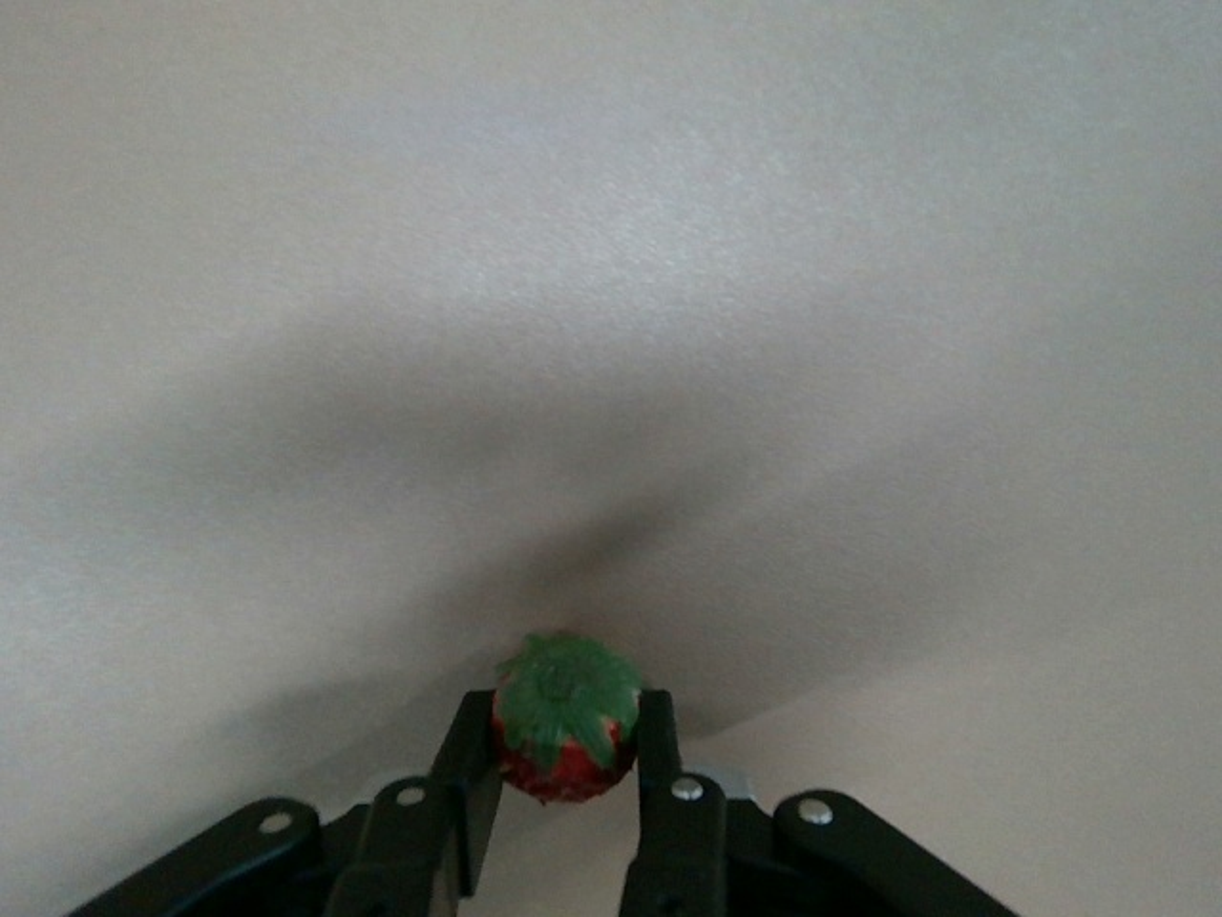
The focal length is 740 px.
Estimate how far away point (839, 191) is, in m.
0.151
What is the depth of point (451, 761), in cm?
13.1
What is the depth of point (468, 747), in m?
0.136
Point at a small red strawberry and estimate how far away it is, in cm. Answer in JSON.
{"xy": [566, 698], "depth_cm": 14.5}
